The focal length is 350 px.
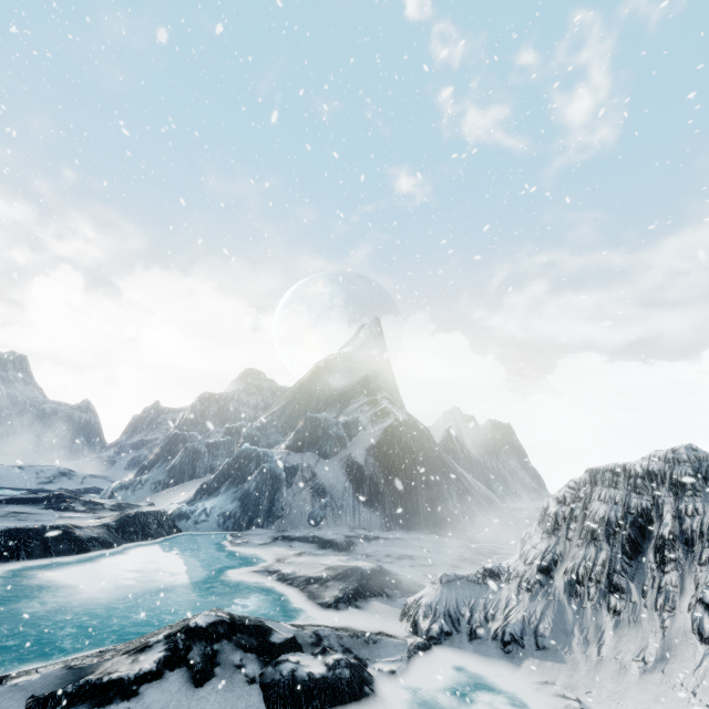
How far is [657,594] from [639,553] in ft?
3.41

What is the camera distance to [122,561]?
15.0 metres

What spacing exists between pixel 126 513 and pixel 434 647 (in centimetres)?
1836

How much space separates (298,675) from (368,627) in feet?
12.6

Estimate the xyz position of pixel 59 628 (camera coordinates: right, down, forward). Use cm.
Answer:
(-705, 655, 847)

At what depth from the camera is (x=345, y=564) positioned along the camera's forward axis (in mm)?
14359

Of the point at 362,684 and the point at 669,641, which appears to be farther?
the point at 669,641

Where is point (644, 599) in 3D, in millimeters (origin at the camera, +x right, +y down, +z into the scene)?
(6691, 5667, 8188)

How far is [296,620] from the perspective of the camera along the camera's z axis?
9.67 metres

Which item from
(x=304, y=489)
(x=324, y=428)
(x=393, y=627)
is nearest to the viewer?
(x=393, y=627)

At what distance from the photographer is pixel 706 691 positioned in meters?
6.24

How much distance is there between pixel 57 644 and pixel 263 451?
2303 centimetres

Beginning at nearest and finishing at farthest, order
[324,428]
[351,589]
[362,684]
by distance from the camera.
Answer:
[362,684]
[351,589]
[324,428]

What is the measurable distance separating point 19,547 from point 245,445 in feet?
58.7

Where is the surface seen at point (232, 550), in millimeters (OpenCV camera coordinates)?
(-6216, 9928, 18000)

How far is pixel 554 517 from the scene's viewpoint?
1105 centimetres

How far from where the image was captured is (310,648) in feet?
23.7

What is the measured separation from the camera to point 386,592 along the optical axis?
11.6 meters

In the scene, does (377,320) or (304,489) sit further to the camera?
(377,320)

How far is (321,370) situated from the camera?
190 feet

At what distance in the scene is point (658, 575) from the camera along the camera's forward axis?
8.41 m

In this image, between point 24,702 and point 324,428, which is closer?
point 24,702

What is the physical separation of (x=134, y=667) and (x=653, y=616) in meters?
10.4
